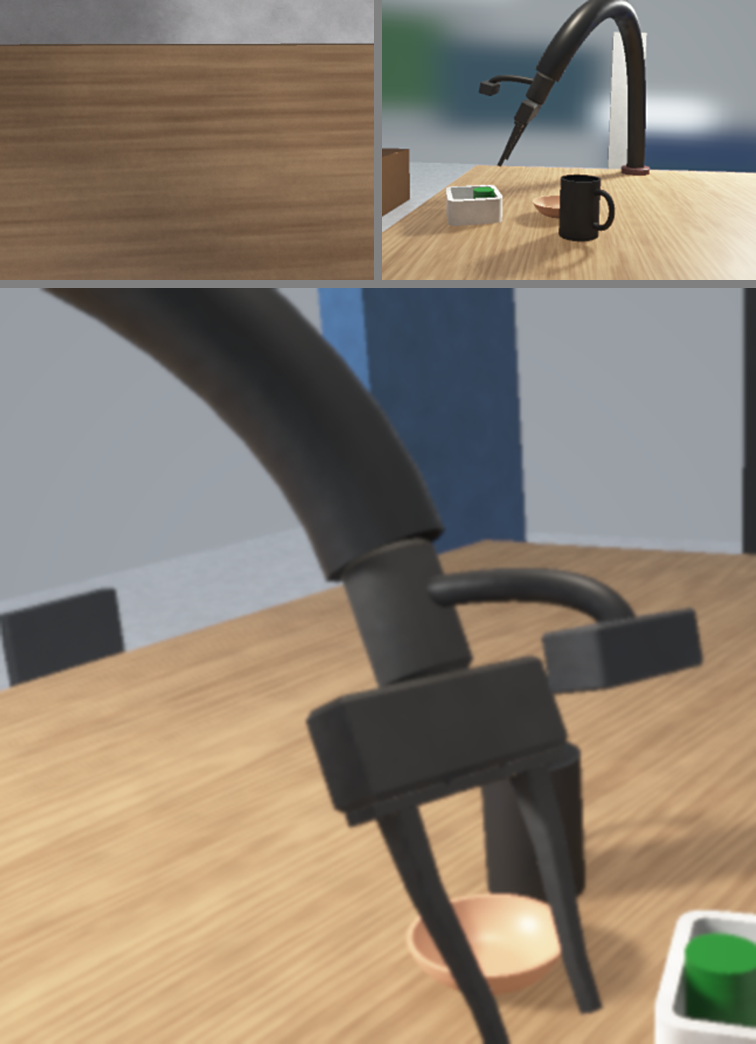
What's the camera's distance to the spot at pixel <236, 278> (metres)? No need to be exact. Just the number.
0.22

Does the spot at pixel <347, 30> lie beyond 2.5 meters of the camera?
No

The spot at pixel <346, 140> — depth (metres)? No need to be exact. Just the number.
0.25

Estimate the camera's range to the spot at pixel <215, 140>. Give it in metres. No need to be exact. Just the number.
0.24

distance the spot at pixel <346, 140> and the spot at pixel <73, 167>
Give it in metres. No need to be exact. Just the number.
0.12

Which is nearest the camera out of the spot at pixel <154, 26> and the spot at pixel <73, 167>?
spot at pixel <73, 167>

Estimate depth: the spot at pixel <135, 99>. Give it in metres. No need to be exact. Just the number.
0.24

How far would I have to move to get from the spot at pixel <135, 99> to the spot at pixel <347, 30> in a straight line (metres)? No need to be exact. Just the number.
0.89

